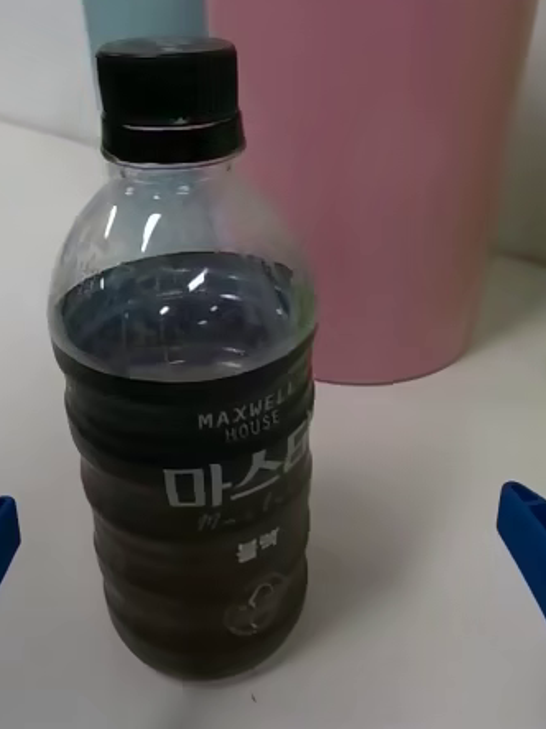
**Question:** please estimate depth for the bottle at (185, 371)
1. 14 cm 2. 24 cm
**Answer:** 1

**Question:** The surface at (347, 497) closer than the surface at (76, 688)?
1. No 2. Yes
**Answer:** 1

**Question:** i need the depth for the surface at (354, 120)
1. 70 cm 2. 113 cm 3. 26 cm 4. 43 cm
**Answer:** 3

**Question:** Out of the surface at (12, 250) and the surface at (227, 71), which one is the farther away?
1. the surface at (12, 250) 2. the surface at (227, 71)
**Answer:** 1

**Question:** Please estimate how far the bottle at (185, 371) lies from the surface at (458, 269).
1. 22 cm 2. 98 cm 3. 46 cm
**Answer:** 1

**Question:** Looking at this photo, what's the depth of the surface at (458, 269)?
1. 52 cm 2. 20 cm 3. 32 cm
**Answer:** 3

